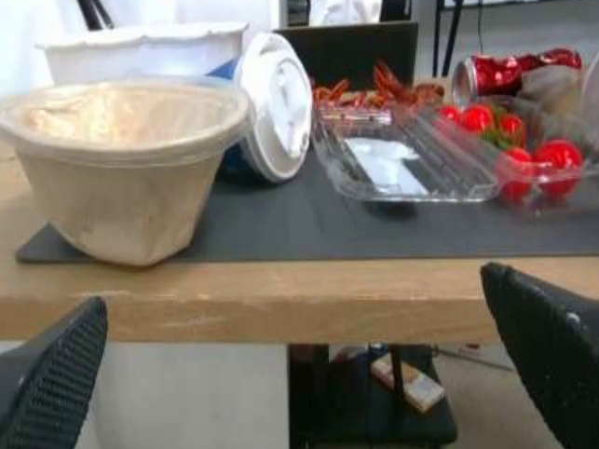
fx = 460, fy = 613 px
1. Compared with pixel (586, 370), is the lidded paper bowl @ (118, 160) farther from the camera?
yes
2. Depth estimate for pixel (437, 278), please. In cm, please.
about 23 cm
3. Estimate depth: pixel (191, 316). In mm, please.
about 221 mm
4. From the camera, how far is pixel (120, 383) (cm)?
about 99 cm
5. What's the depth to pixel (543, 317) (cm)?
about 10 cm
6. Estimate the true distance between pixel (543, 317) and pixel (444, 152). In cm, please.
about 26 cm
